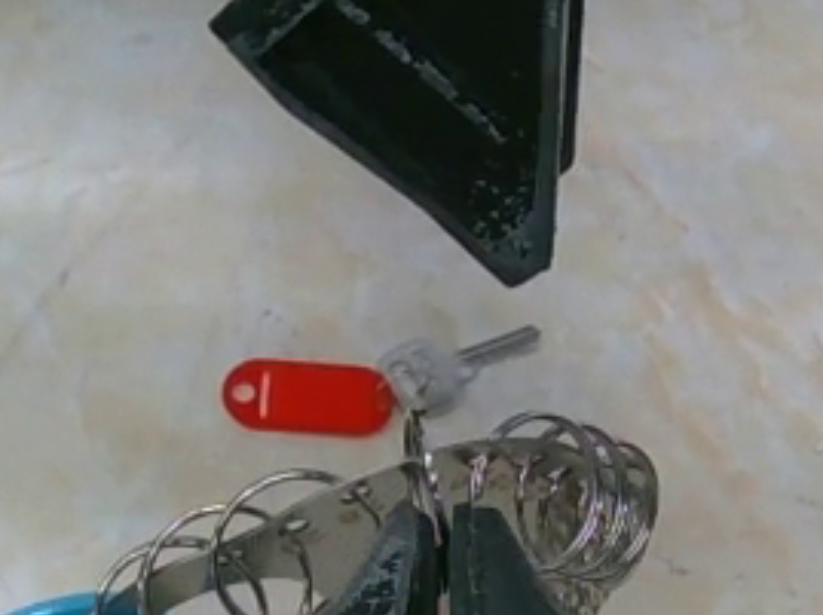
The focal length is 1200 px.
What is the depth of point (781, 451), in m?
0.372
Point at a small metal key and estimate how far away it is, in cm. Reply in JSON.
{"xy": [429, 374], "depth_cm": 35.7}
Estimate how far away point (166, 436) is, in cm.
32.9
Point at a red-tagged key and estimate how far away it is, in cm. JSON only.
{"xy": [279, 396], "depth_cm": 33.9}
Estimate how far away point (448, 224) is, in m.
0.253
